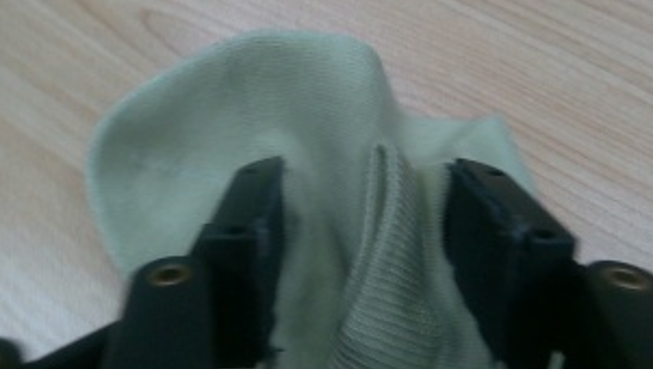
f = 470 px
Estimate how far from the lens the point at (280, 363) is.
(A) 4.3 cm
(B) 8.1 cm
B
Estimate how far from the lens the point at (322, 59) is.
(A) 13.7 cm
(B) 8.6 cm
B
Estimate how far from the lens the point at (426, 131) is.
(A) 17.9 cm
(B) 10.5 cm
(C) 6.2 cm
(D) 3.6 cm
B
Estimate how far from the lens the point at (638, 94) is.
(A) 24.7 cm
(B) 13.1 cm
B
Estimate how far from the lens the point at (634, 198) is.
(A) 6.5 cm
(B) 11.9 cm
B
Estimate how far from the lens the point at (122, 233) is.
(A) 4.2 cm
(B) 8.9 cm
B
